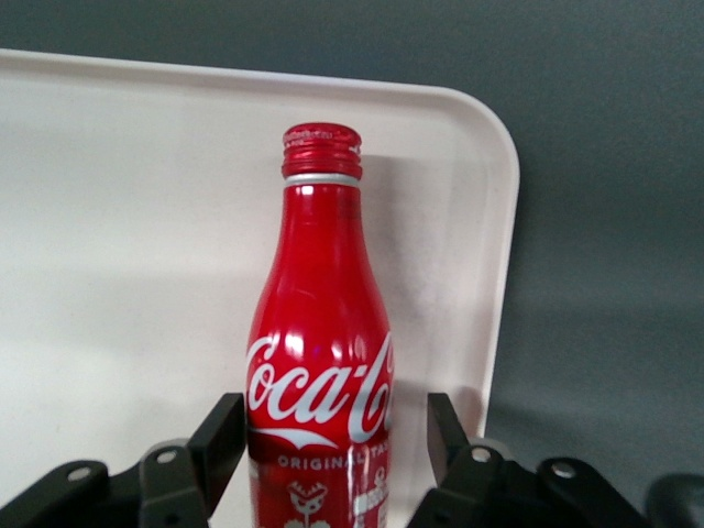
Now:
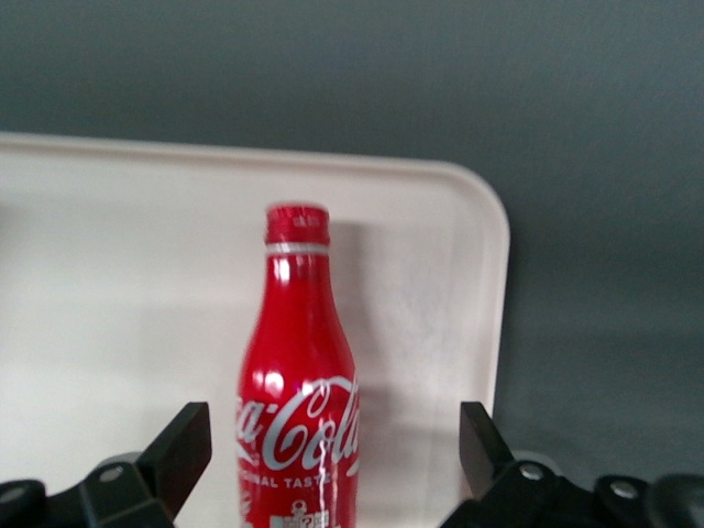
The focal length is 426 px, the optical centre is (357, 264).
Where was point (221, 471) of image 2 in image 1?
hidden
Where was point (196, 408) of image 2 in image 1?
on the gripper
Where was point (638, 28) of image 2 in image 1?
out of view
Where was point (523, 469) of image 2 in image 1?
on the gripper
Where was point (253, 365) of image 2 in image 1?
moved
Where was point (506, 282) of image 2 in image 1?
[512, 231]
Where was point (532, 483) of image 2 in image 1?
on the gripper
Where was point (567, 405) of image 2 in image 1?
[576, 374]
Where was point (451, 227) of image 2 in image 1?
[450, 165]
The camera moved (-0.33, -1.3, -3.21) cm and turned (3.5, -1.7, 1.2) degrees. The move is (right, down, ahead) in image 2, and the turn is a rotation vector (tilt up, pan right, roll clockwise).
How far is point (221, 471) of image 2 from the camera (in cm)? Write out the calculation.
Match in image 1: hidden, so can't triangulate
Depth by eye: about 21.6 cm
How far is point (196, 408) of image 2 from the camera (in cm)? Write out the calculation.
Match in image 1: it moves with the camera, so can't triangulate
Depth by eye: about 13.4 cm
